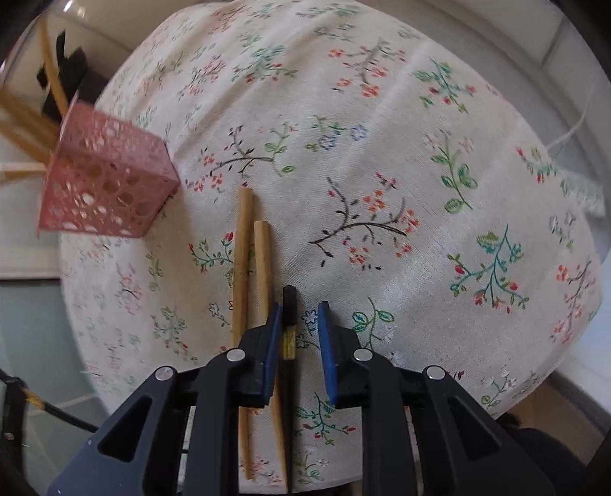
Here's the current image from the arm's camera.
Give me the difference in range between the wooden chopsticks at (243,244) and the spot at pixel (228,374), the first being farther.
The gap is 2.6 in.
Give me the difference in range between the spot at pixel (178,189) and the spot at pixel (463,90), the first being farther.
The gap is 2.4 in.
Give me the difference in range between the spot at pixel (106,293) and the spot at pixel (196,322), the first being farther.
The gap is 1.9 in.
Give me the difference in range between the spot at pixel (211,284) and the spot at pixel (479,304), the first being farther.
The gap is 1.9 in.
